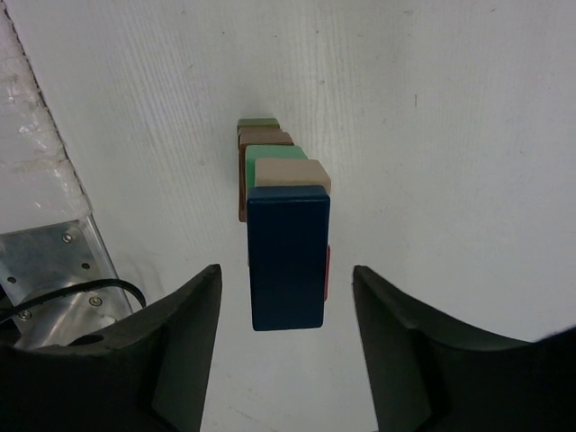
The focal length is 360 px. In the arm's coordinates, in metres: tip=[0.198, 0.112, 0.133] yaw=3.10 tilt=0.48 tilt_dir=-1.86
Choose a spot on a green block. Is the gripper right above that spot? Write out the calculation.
Green block: pixel (274, 153)
Going straight down, the gripper lands at: (291, 264)
Error right in the picture ≈ -0.003 m
Error up in the picture ≈ 0.038 m
Picture right, in the arm's axes = (cos(yaw), sin(yaw)) = (cos(3.10), sin(3.10)) = (-0.999, 0.042)
Picture up, in the arm's axes = (-sin(yaw), cos(yaw)) = (-0.042, -0.999)
Move = error right * picture right + error up * picture up = -0.003 * (-0.999, 0.042) + 0.038 * (-0.042, -0.999) = (0.001, -0.038) m
New position = tip + move = (0.198, 0.112) + (0.001, -0.038) = (0.199, 0.074) m
Length of the move = sqrt(0.001^2 + (-0.038)^2) = 0.038 m
Lined up (within 0.02 m)? 0.038 >= 0.02, so no
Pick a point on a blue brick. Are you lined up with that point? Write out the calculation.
Blue brick: pixel (288, 243)
Going straight down, the gripper lands at: (291, 264)
Error right in the picture ≈ -0.003 m
Error up in the picture ≈ 0.017 m
Picture right, in the arm's axes = (cos(yaw), sin(yaw)) = (cos(3.10), sin(3.10)) = (-0.999, 0.042)
Picture up, in the arm's axes = (-sin(yaw), cos(yaw)) = (-0.042, -0.999)
Move = error right * picture right + error up * picture up = -0.003 * (-0.999, 0.042) + 0.017 * (-0.042, -0.999) = (0.002, -0.017) m
New position = tip + move = (0.198, 0.112) + (0.002, -0.017) = (0.200, 0.095) m
Length of the move = sqrt(0.002^2 + (-0.017)^2) = 0.017 m
Lined up (within 0.02 m)? 0.017 < 0.02, so yes
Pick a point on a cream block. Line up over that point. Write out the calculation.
Cream block: pixel (292, 174)
Going straight down, the gripper lands at: (291, 264)
Error right in the picture ≈ 0.002 m
Error up in the picture ≈ 0.036 m
Picture right, in the arm's axes = (cos(yaw), sin(yaw)) = (cos(3.10), sin(3.10)) = (-0.999, 0.042)
Picture up, in the arm's axes = (-sin(yaw), cos(yaw)) = (-0.042, -0.999)
Move = error right * picture right + error up * picture up = 0.002 * (-0.999, 0.042) + 0.036 * (-0.042, -0.999) = (-0.004, -0.036) m
New position = tip + move = (0.198, 0.112) + (-0.004, -0.036) = (0.194, 0.076) m
Length of the move = sqrt((-0.004)^2 + (-0.036)^2) = 0.036 m
Lined up already (within 0.02 m)? 0.036 >= 0.02, so no
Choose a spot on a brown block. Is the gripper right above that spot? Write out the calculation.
Brown block: pixel (264, 137)
Going straight down, the gripper lands at: (291, 264)
Error right in the picture ≈ -0.007 m
Error up in the picture ≈ 0.038 m
Picture right, in the arm's axes = (cos(yaw), sin(yaw)) = (cos(3.10), sin(3.10)) = (-0.999, 0.042)
Picture up, in the arm's axes = (-sin(yaw), cos(yaw)) = (-0.042, -0.999)
Move = error right * picture right + error up * picture up = -0.007 * (-0.999, 0.042) + 0.038 * (-0.042, -0.999) = (0.005, -0.038) m
New position = tip + move = (0.198, 0.112) + (0.005, -0.038) = (0.203, 0.074) m
Length of the move = sqrt(0.005^2 + (-0.038)^2) = 0.038 m
Lined up (within 0.02 m)? 0.038 >= 0.02, so no
